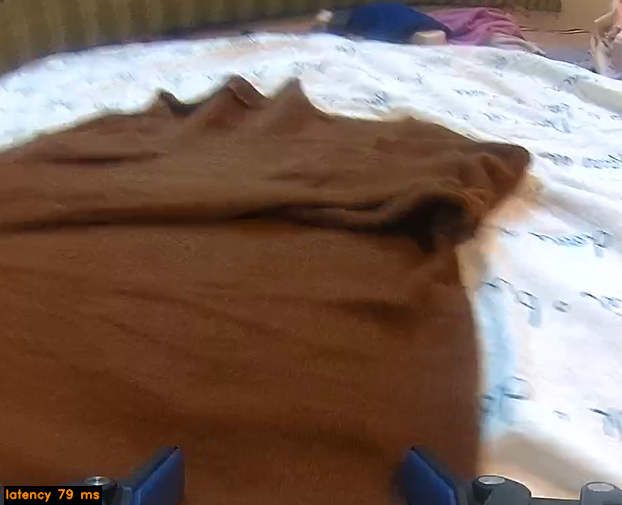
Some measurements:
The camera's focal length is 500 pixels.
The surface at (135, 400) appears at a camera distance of 179 millimetres.
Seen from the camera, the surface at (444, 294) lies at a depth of 218 millimetres.
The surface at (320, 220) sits 277 millimetres from the camera.
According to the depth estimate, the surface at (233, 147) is 358 millimetres from the camera.
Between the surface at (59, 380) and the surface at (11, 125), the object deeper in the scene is the surface at (11, 125).
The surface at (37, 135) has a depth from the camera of 439 millimetres.
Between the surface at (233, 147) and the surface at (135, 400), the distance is 223 millimetres.
